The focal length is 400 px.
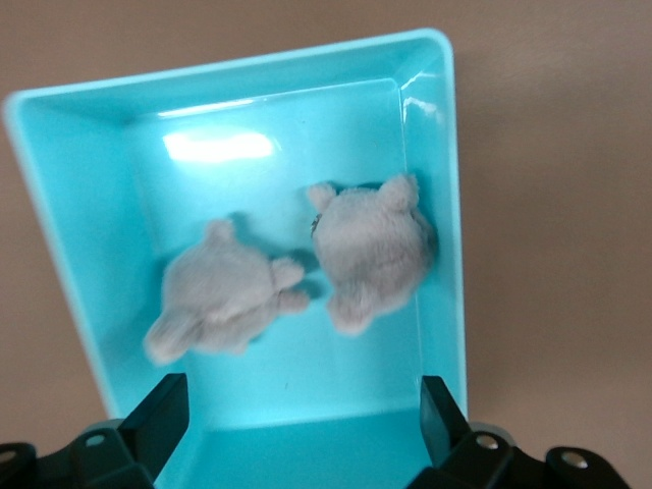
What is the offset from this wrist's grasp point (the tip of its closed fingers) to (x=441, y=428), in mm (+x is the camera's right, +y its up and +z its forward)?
(45, 7, -44)

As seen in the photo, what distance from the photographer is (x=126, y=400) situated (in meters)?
0.283

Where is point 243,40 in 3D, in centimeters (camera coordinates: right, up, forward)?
(-6.4, 15.6, 29.4)

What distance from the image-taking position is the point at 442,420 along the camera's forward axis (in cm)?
11.9

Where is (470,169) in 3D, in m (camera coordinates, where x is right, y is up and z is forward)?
(0.115, 0.065, 0.321)

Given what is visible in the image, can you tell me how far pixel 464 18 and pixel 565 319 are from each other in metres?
0.271

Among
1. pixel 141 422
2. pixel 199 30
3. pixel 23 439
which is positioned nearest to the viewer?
pixel 141 422

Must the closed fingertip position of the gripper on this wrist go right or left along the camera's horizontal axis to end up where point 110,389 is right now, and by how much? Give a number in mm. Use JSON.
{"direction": "left", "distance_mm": 140}

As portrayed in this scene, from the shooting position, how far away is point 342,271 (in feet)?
0.876

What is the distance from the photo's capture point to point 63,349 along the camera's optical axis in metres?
0.368

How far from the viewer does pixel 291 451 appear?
356mm

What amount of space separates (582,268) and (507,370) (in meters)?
0.115

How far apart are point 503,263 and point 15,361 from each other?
45.9 cm

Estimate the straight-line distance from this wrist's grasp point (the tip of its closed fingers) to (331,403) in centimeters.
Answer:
23.7

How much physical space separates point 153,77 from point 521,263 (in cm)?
31.2

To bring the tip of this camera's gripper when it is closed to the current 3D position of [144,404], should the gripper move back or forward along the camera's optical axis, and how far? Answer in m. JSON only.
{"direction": "back", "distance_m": 0.037}

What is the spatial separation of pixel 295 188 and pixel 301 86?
79 mm

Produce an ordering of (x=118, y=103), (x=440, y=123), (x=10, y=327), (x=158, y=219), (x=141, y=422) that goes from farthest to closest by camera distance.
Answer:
(x=10, y=327), (x=158, y=219), (x=118, y=103), (x=440, y=123), (x=141, y=422)

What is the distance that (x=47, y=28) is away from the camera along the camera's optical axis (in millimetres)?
291

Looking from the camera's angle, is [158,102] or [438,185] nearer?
[438,185]

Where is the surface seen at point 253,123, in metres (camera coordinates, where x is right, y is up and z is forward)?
(-0.060, 0.099, 0.311)

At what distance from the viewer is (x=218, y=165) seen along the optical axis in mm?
320

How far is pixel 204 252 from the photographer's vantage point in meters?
0.291

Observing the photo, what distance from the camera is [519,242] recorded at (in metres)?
0.338

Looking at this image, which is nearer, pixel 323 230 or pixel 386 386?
pixel 323 230

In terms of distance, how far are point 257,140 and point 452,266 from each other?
0.180 meters

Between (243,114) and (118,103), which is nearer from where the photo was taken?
(118,103)
